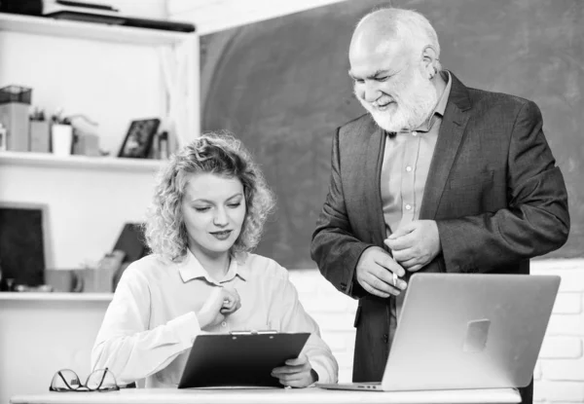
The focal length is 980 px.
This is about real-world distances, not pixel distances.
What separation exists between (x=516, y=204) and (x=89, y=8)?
2.59m

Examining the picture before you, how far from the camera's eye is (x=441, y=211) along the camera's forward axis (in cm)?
237

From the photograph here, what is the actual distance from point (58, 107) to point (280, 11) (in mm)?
1081

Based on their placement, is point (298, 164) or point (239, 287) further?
point (298, 164)

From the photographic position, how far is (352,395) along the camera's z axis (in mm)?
1662

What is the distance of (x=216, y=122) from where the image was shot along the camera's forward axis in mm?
4449

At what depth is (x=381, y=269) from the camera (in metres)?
2.24

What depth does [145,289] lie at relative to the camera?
232cm

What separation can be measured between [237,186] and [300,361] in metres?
0.56

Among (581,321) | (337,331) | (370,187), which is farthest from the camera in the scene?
(337,331)

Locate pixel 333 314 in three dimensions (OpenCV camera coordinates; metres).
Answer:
(0.17, 0.45, 3.92)

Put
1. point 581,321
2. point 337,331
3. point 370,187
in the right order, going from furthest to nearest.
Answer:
point 337,331 > point 581,321 > point 370,187

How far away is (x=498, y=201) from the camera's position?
236 cm

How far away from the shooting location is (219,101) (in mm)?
4445

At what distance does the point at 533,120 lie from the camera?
2363 millimetres

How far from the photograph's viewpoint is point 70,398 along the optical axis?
1768 millimetres

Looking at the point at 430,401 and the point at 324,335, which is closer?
the point at 430,401

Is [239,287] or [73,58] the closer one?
[239,287]

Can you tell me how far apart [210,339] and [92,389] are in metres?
0.28

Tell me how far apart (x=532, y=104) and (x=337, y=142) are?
1.74 feet

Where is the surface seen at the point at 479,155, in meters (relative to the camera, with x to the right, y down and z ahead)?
(0.45, -0.11, 2.36)

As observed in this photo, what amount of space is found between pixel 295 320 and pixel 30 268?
2.08 meters

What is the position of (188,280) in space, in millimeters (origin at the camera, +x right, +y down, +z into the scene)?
(-254, 193, 2395)
